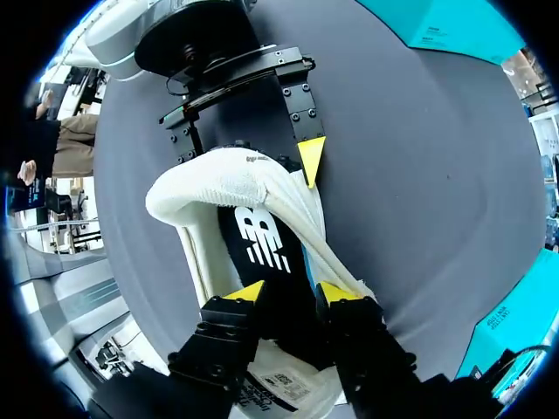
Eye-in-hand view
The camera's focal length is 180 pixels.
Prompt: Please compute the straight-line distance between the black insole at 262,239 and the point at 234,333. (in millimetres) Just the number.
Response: 59

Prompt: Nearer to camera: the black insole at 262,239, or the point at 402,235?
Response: black insole at 262,239

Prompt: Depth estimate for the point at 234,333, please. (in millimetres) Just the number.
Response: 67

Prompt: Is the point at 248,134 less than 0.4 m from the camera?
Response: yep

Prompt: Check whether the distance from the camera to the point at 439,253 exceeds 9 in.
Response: nope

